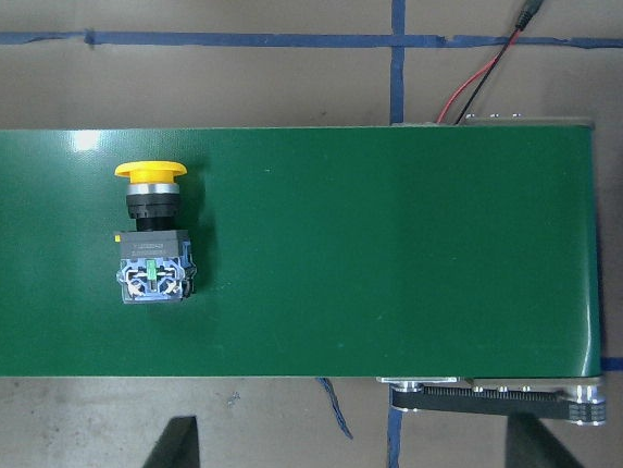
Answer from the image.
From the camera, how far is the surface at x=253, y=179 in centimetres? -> 31.0 centimeters.
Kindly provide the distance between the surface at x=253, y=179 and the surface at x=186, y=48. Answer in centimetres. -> 14.6 centimeters.
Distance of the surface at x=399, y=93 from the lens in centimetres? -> 38.3 centimeters.
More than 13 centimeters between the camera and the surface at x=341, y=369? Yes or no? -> Yes.
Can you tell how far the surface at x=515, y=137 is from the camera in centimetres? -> 30.9 centimeters.
